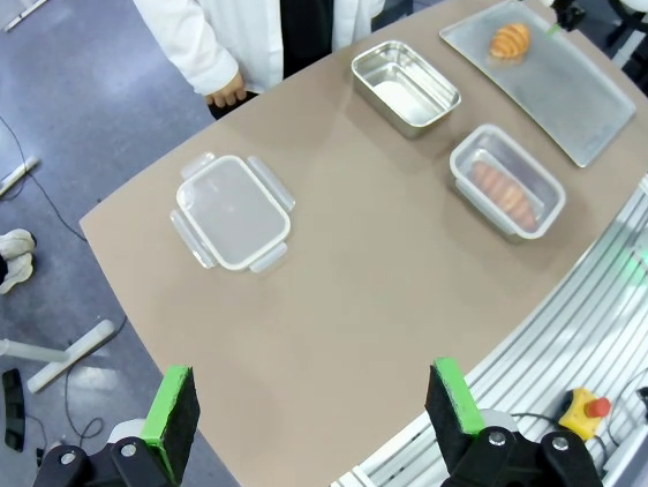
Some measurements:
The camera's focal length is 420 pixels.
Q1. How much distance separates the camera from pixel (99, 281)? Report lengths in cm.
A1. It's roughly 151.2 centimeters from the lens.

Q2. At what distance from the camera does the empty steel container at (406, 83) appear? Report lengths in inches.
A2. The depth is 29.6 inches.

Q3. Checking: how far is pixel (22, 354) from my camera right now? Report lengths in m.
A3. It's roughly 1.088 meters from the lens.

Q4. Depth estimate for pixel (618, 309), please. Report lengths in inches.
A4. I'd say 29.7 inches.

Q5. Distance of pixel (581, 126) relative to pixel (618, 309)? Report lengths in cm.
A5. About 40.3 centimeters, straight-line.

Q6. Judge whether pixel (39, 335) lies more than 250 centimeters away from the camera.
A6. No.

